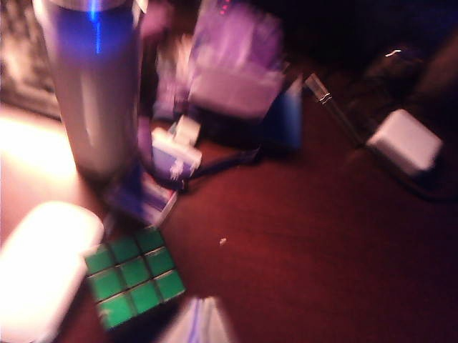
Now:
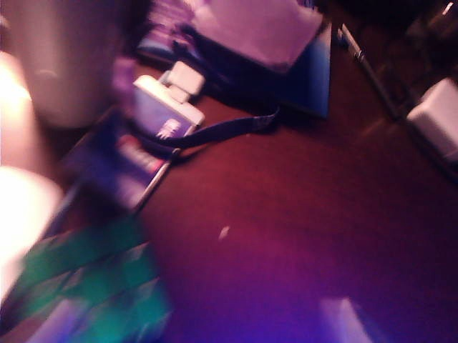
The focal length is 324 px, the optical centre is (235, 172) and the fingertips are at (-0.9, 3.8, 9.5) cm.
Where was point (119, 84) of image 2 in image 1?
[140, 137]
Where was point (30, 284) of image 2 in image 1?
[87, 274]
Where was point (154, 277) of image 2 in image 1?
[175, 268]
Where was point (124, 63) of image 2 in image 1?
[143, 121]
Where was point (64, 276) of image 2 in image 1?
[110, 269]
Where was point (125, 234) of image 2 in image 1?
[151, 240]
